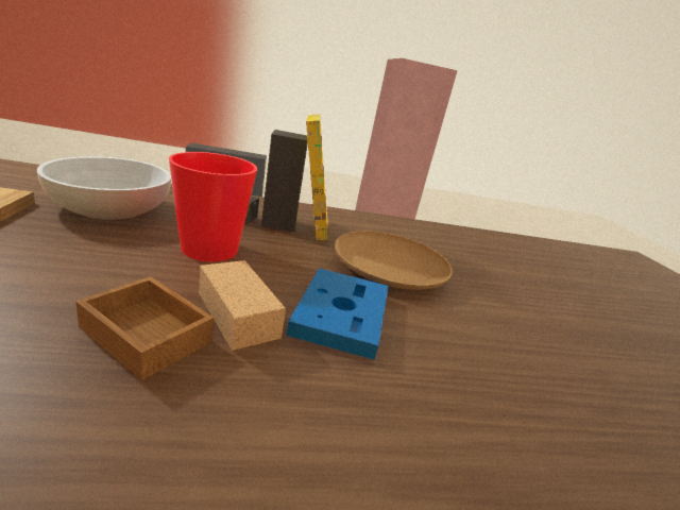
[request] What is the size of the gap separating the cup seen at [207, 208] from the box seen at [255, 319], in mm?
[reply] 57 mm
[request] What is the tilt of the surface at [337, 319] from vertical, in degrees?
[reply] 90°
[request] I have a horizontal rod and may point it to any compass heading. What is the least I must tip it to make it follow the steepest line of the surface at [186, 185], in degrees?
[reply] 82°
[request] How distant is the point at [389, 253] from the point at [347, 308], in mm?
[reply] 179 mm
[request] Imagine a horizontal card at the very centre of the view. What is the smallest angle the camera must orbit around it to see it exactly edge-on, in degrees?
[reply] 24°
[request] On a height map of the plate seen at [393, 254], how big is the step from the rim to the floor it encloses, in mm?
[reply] 16 mm
